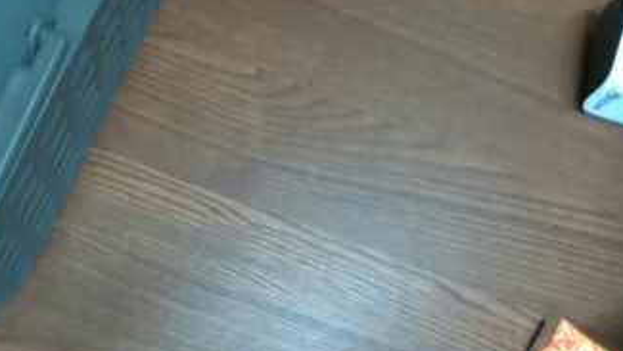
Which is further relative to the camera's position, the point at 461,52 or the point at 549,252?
the point at 461,52

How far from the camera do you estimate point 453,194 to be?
1.868ft

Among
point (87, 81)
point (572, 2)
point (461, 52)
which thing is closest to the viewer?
point (87, 81)

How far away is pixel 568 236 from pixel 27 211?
467 millimetres

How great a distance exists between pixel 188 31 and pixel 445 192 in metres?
0.273

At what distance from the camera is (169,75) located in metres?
0.547

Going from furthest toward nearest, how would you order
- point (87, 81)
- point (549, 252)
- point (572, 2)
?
point (572, 2), point (549, 252), point (87, 81)

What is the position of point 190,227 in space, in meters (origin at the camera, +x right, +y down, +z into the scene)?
(-0.100, 0.043, 0.514)

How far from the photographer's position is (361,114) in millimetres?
573

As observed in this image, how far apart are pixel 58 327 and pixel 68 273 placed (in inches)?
1.64

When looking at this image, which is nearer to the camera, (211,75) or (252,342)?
(252,342)

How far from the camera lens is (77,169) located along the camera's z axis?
0.436 metres

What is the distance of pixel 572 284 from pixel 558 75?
0.688 ft

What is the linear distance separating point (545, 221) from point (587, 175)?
6.9 cm

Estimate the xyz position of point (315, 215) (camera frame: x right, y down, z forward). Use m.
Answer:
(0.003, 0.035, 0.538)

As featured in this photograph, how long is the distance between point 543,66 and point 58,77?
0.510m

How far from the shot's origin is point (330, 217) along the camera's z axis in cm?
54.0

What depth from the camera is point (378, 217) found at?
1.802 ft

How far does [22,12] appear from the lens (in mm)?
513

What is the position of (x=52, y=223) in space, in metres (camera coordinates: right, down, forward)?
(-0.188, 0.035, 0.450)

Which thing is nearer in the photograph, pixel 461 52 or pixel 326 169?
pixel 326 169

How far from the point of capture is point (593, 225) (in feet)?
1.936

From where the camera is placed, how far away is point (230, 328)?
1.634 ft
